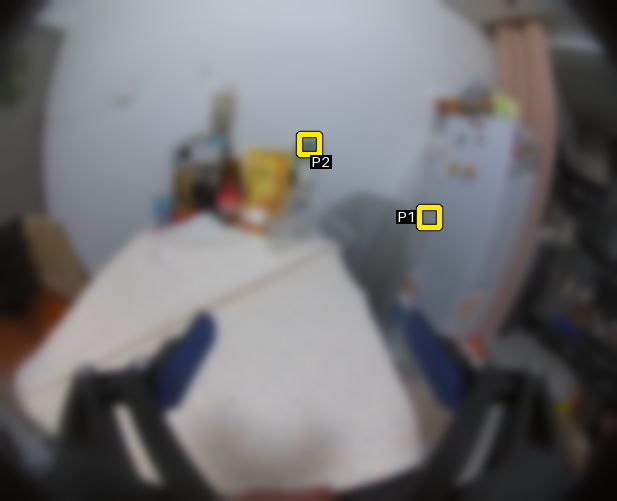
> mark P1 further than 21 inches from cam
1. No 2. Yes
2. Yes
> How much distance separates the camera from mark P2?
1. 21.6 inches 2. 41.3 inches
2. 41.3 inches
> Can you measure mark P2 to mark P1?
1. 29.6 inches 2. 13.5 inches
1. 29.6 inches
